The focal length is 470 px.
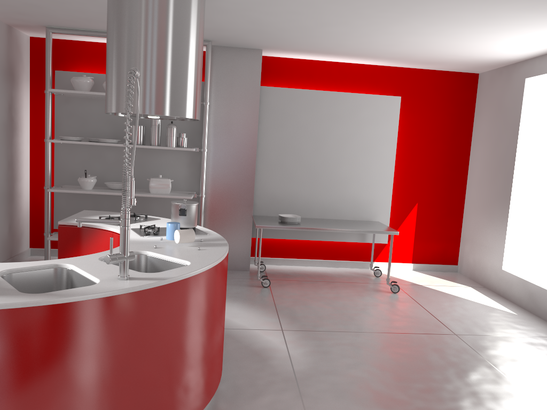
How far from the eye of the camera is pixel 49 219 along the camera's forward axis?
16.9 feet

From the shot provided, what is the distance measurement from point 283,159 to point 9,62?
10.3 ft

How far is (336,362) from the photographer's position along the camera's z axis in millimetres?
3384

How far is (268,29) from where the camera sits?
14.7 feet

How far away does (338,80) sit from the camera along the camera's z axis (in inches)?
232

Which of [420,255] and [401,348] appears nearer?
[401,348]

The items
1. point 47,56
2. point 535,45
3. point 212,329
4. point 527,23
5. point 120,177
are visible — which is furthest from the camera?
point 120,177

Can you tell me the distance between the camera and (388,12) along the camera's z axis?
12.1ft

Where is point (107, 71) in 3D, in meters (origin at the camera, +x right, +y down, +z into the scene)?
(-1.10, -0.88, 3.13)

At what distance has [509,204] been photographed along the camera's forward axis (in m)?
5.24

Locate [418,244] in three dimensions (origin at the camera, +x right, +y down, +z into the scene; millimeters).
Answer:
(1915, 525, 6254)

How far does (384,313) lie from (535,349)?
126 centimetres

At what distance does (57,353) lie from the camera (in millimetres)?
1791

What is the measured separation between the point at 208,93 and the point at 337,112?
1.56 metres

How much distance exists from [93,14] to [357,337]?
369 centimetres

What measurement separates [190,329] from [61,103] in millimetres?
4049

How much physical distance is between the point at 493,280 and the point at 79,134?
5052mm

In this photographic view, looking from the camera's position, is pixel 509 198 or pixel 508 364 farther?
pixel 509 198

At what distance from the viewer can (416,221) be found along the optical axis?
6.21 m

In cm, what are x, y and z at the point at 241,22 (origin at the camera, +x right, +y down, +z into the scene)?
(-29, -166, 430)

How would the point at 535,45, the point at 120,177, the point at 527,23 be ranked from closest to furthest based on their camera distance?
the point at 527,23, the point at 535,45, the point at 120,177

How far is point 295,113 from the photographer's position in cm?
560

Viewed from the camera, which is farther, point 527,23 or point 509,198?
point 509,198
